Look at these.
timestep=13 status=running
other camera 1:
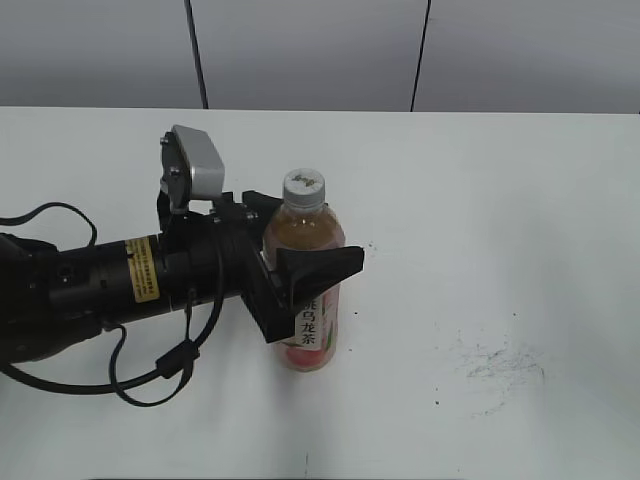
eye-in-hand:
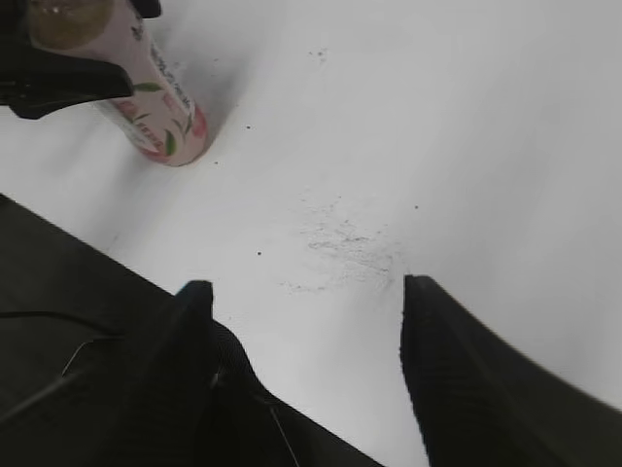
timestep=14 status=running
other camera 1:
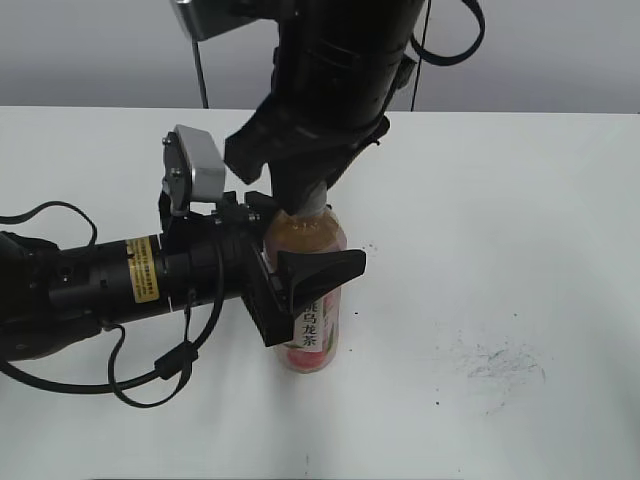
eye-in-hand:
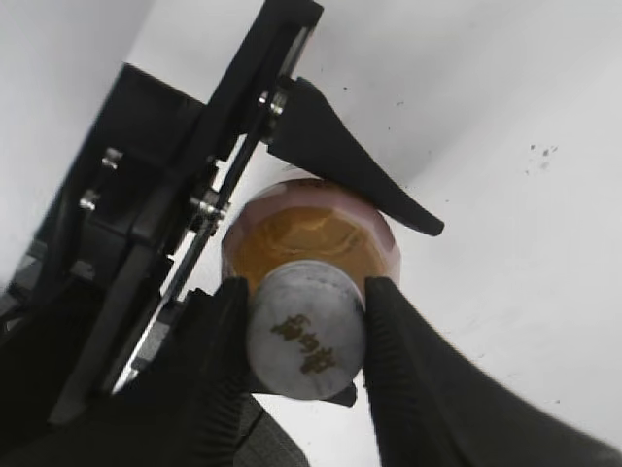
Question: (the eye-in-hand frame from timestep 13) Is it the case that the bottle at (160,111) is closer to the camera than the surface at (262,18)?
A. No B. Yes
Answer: B.

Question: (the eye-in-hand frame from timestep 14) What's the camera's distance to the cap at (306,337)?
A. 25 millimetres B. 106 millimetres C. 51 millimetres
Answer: B.

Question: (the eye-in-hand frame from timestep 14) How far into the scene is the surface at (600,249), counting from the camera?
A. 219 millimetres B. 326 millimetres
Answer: B.

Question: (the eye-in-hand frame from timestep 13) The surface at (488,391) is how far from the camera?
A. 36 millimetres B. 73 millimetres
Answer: B.

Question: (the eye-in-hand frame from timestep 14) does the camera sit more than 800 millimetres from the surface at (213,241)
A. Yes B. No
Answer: B.

